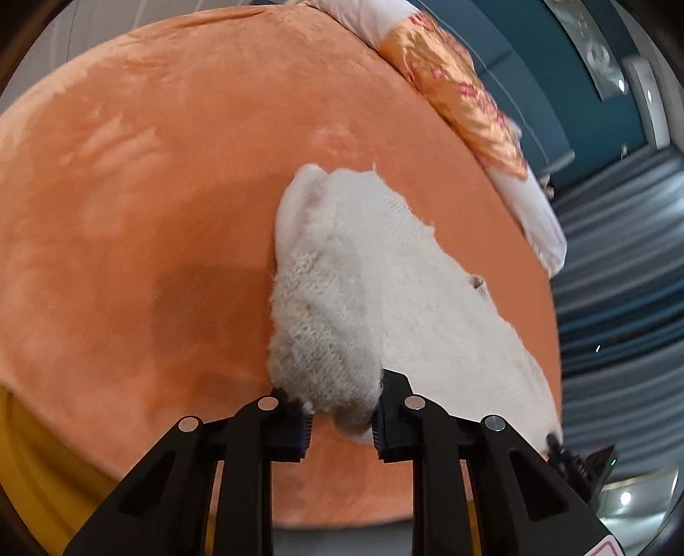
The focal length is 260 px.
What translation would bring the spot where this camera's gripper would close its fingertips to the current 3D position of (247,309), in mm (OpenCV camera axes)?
(-64, -19, 36)

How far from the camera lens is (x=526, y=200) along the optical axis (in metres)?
0.844

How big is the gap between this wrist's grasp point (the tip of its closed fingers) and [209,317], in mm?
86

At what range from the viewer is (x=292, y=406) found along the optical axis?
0.264 feet

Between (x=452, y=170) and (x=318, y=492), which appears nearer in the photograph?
(x=318, y=492)

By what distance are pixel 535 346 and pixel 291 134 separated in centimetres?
82.0

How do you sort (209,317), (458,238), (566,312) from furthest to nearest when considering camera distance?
(566,312), (458,238), (209,317)

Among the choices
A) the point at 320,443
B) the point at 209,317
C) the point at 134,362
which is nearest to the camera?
the point at 134,362

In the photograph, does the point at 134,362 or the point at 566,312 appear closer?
the point at 134,362

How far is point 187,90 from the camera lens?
176mm

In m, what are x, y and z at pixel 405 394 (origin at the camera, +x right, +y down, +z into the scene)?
(0.022, 0.038, 0.086)

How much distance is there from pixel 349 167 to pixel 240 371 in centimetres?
25.2

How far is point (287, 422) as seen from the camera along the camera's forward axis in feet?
0.242

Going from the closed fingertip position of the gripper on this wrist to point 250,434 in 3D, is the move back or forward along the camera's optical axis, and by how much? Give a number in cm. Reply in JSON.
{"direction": "back", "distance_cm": 6.8}

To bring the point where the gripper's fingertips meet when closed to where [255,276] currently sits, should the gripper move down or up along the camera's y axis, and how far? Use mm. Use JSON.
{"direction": "up", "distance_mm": 41}

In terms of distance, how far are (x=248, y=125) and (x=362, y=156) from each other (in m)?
0.161

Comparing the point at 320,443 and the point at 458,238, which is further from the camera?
the point at 458,238

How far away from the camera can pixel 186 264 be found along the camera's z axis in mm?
148

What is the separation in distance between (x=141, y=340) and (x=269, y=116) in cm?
24.8

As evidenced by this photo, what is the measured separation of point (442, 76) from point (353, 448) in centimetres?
99.6

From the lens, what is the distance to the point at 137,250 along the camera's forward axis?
127mm

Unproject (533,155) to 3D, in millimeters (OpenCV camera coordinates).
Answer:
(1380, -939, 1385)

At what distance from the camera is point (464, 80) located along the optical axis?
62.4 centimetres

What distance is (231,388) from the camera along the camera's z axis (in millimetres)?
143

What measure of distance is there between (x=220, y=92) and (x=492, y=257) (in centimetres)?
58.7

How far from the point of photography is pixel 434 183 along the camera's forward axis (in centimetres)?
44.2

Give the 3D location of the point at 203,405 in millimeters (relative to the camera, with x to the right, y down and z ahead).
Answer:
(-82, 70, 128)
